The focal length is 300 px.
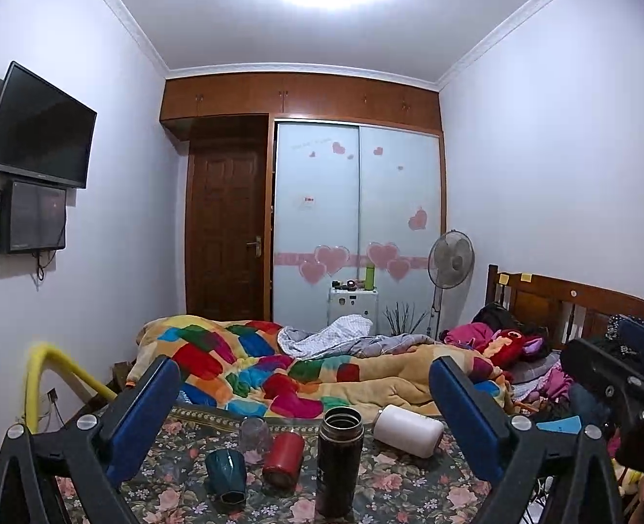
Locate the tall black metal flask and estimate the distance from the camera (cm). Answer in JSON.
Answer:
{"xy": [338, 461], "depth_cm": 32.8}

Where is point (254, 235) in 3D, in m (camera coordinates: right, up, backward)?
(-0.669, 0.263, -2.928)

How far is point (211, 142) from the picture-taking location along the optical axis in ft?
9.242

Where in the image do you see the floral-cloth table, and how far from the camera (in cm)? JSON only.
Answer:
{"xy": [401, 504], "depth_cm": 36.5}

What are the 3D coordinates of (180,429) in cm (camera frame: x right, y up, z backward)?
(-37.7, -45.0, -64.6)

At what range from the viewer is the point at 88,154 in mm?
1133

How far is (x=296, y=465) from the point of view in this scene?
1.410ft

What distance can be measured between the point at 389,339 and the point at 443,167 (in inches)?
77.22

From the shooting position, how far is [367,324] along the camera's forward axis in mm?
1402

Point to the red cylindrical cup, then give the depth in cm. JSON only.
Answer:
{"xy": [282, 459], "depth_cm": 42.9}

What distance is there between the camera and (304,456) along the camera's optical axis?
0.499 m

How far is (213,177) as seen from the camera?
2.844 metres

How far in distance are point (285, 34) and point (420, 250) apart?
2072 millimetres

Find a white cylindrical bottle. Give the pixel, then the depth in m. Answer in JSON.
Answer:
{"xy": [409, 431], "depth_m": 0.490}

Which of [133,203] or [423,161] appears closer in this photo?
[133,203]

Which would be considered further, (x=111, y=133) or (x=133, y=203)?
(x=133, y=203)

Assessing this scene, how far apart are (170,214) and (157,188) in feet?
1.336

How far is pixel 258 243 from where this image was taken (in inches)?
115.65

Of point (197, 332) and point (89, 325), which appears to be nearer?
point (197, 332)

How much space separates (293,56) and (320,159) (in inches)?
37.53

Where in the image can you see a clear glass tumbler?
(255, 435)

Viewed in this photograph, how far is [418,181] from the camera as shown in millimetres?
2459

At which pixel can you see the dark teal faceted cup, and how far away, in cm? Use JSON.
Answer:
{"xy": [226, 476], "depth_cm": 37.0}
